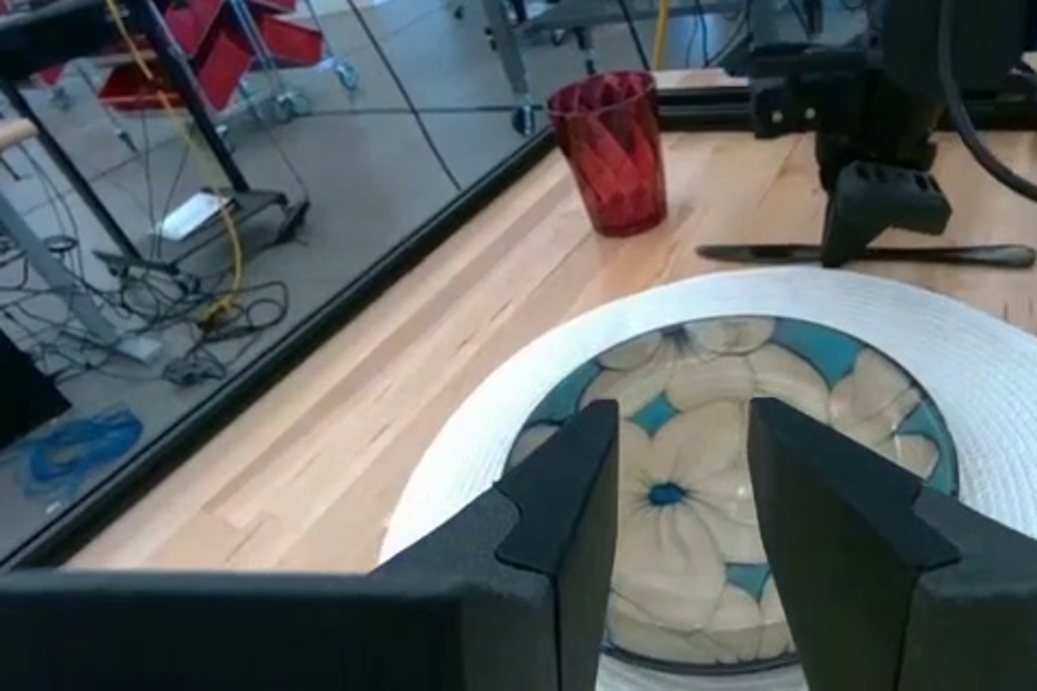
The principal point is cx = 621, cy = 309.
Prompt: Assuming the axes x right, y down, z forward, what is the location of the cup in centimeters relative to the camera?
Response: (-0.9, -12.4, 54.1)

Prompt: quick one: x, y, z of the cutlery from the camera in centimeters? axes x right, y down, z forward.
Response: (17.5, -3.6, 48.4)

